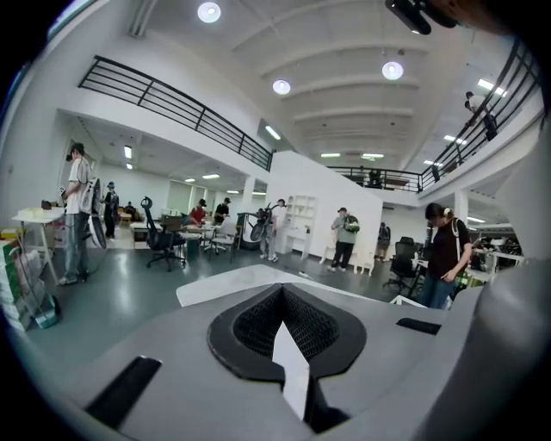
the surface at (386, 216) camera distance - 3.67 metres.
camera range to the surface at (275, 277) - 0.75 metres.
the surface at (254, 102) rearward offset from the surface at (221, 124) - 0.57 metres.
the surface at (275, 277) / the surface at (221, 124) distance - 3.42 metres.
depth at the surface at (319, 195) - 3.32 metres.
the surface at (279, 237) camera depth - 3.52 metres.
the surface at (304, 191) z distance from camera - 3.53 metres.
